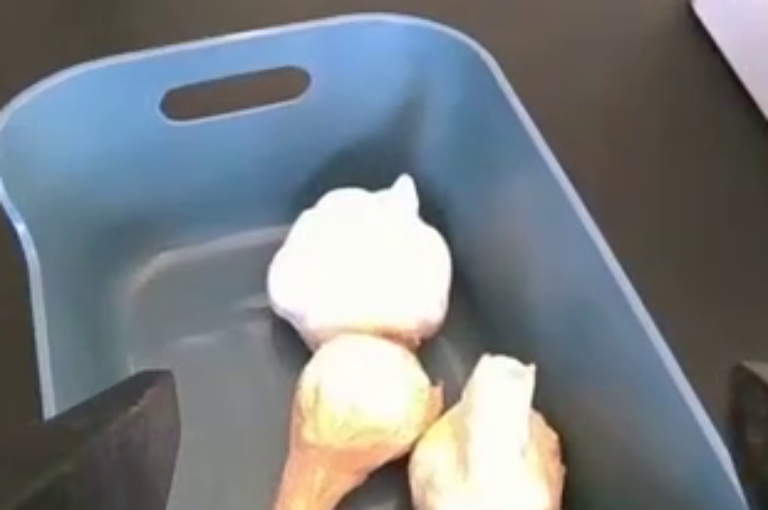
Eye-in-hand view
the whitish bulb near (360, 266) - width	5.6cm.
